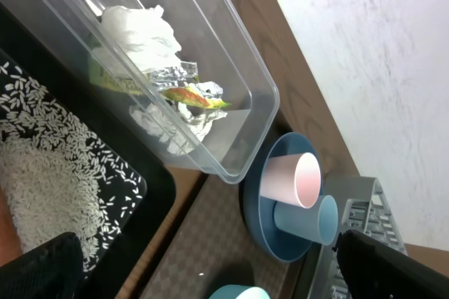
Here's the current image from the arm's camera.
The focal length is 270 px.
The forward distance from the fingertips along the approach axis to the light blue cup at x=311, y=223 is 9.4 in.
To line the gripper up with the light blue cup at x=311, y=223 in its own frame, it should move 6.0 in right and 7.9 in down.
